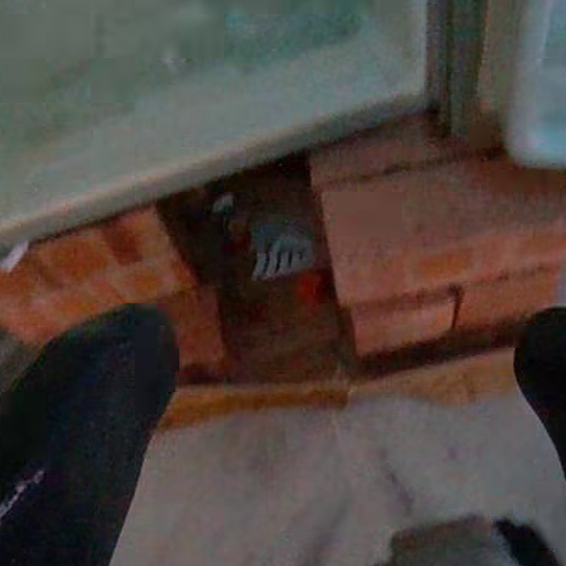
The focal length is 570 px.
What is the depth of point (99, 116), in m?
0.50
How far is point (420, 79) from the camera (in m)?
0.45
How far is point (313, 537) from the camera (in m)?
0.52
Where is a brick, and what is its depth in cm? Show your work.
Position in the image: (391, 324)
Endpoints: (354, 332), (454, 314)
Size in pixels = sqrt((454 - 354)^2 + (332 - 314)^2) = 102 px
Actual size: about 9.0 cm
Depth = focal length * actual size / size in pixels = 570 * 9.0 / 102 = 50.3 cm
